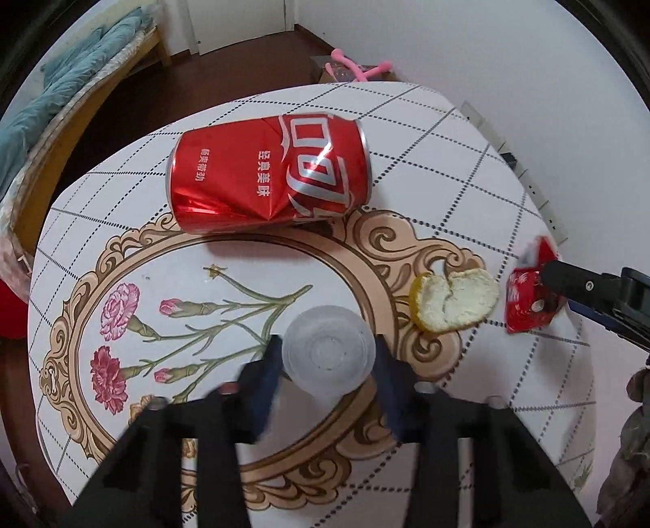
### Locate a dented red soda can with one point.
(269, 173)

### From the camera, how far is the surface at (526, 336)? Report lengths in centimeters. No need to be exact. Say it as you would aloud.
Thirteen centimetres.

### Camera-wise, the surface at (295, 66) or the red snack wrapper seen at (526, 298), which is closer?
The red snack wrapper seen at (526, 298).

